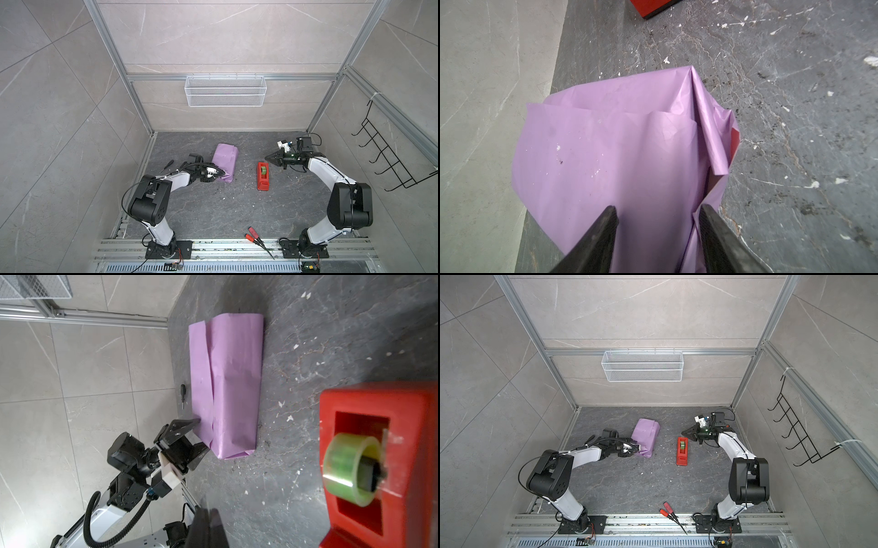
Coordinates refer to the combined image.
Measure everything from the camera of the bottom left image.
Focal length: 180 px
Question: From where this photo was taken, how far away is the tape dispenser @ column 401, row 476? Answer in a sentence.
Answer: The distance between the lens and the tape dispenser @ column 401, row 476 is 11 centimeters.

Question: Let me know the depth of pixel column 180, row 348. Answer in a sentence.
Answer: The camera depth at pixel column 180, row 348 is 64 centimeters.

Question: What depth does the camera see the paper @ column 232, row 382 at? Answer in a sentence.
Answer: Relative to the camera, the paper @ column 232, row 382 sits at a depth of 27 centimeters.

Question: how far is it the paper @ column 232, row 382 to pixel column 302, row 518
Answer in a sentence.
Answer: In the real scene, the paper @ column 232, row 382 and pixel column 302, row 518 are separated by 21 centimeters, point to point.

